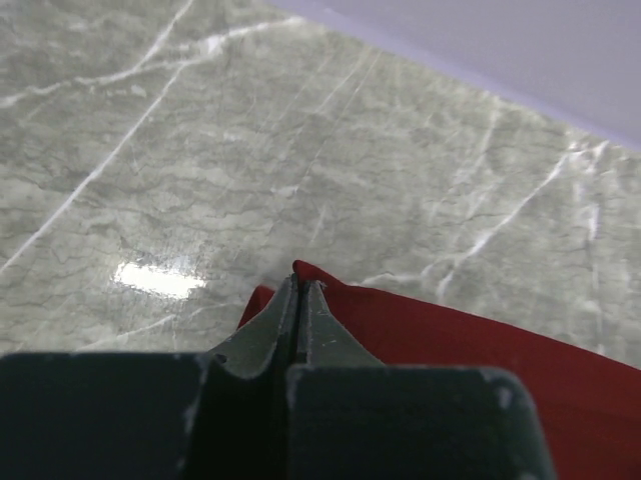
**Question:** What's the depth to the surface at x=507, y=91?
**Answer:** about 0.299 metres

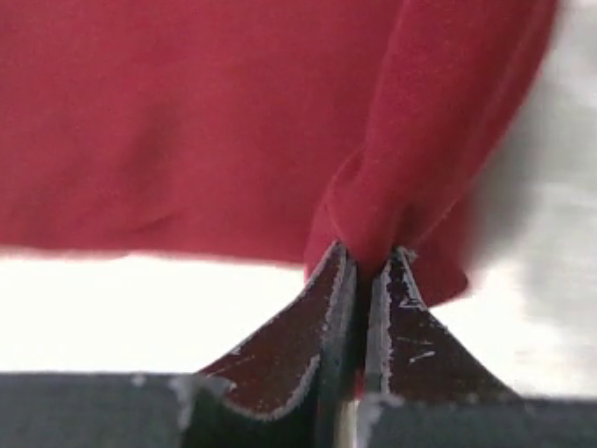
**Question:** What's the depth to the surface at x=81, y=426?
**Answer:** about 0.035 metres

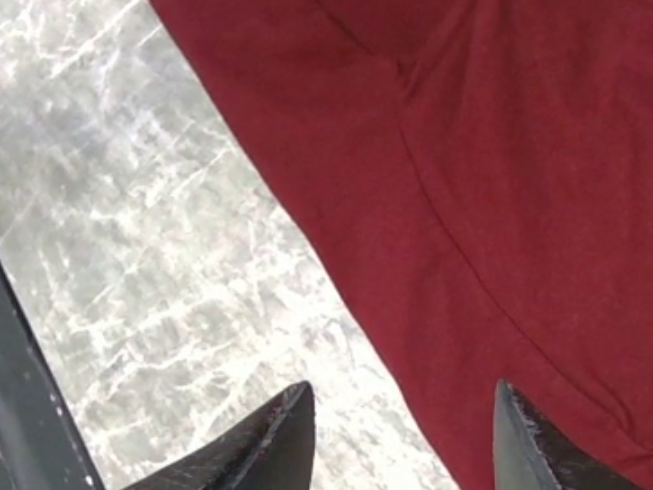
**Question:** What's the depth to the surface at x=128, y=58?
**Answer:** about 0.477 metres

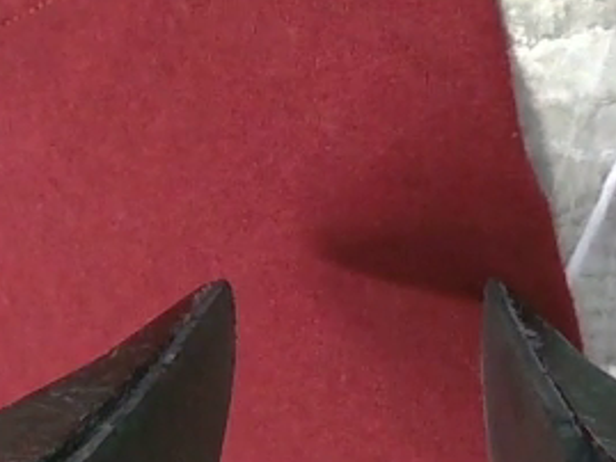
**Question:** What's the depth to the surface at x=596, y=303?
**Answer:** about 0.141 metres

